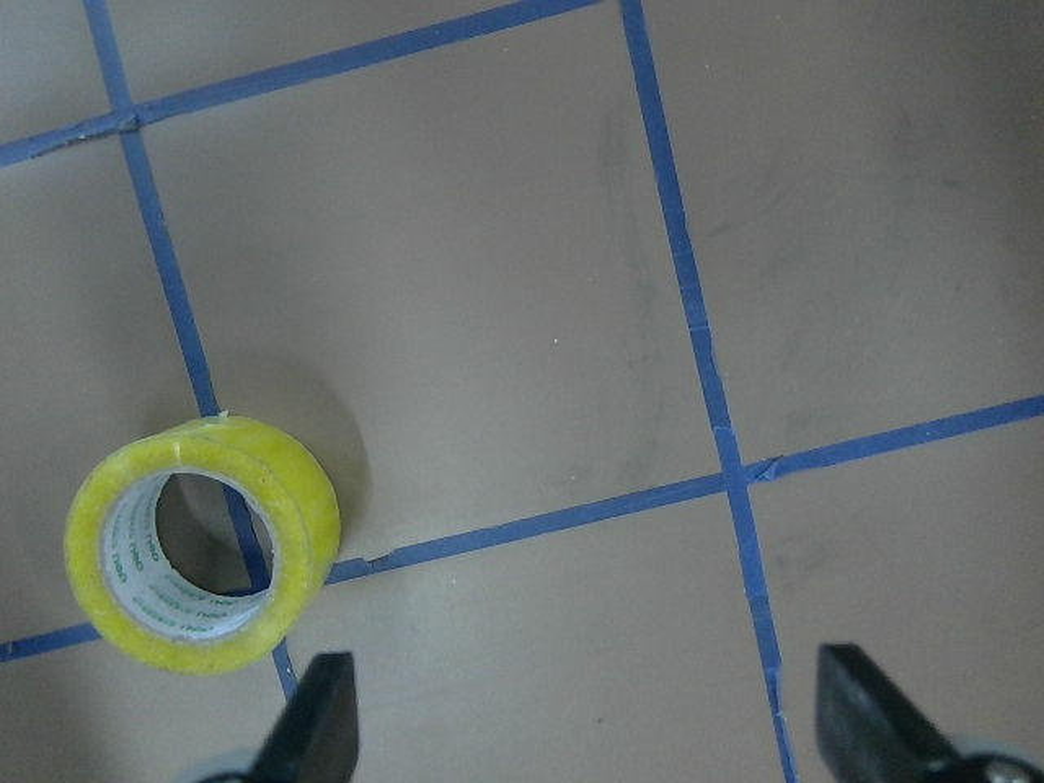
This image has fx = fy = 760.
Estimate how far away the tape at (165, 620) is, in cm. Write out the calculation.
True size ≈ 12.1 cm
Edges: (118, 646), (280, 431)
Apparent size = √((280 − 118)² + (646 − 431)²) = 269 px
Depth = focal length × true size / apparent size = 760 × 12.1 / 269 = 34.2 cm
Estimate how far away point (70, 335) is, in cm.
37.3
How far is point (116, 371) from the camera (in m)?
0.376
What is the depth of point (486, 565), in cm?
38.7
